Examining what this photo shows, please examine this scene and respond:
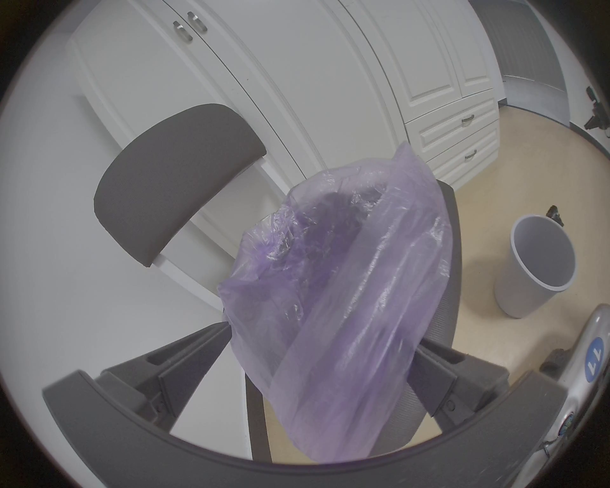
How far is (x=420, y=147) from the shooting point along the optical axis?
0.485m

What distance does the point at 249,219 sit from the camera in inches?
21.10

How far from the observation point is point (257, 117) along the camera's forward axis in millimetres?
366

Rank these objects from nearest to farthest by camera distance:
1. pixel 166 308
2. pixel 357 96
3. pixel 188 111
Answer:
pixel 188 111, pixel 357 96, pixel 166 308

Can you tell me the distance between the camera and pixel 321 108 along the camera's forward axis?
381 mm

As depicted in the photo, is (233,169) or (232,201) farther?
(232,201)

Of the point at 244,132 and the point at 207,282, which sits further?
the point at 207,282

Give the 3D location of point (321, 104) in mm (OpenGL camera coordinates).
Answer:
(47, 395, -373)

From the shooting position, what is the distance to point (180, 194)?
0.254m

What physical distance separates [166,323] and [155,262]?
330mm

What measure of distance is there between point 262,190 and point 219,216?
0.176m

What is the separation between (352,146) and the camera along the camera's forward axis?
0.462 m

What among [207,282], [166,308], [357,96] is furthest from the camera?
[207,282]

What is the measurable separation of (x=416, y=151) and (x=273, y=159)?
526 mm

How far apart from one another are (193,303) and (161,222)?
0.467 m

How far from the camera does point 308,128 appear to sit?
1.344 feet

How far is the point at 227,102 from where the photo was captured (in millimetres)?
323

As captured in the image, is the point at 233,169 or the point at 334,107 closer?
the point at 233,169

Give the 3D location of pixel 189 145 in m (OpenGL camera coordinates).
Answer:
(-0.231, 0.199, -0.257)

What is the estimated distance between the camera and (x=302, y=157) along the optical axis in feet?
1.502

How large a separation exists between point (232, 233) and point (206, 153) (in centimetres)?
31.6

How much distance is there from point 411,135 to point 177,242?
100.5 cm

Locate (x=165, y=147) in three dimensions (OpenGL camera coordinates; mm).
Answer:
(-267, 187, -226)
